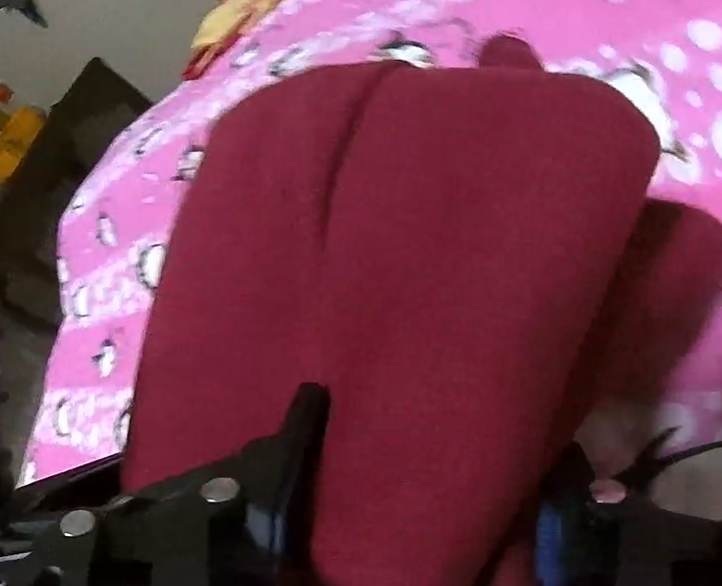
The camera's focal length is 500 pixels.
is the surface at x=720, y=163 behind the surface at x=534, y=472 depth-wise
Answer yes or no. Yes
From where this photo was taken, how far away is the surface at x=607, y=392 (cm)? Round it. 13 cm
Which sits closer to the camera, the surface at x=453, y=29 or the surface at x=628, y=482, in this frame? The surface at x=628, y=482
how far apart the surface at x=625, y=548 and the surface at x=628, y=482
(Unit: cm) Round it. 7 cm
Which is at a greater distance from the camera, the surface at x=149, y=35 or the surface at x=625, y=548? The surface at x=149, y=35
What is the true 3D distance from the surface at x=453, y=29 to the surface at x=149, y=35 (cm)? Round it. 168 cm
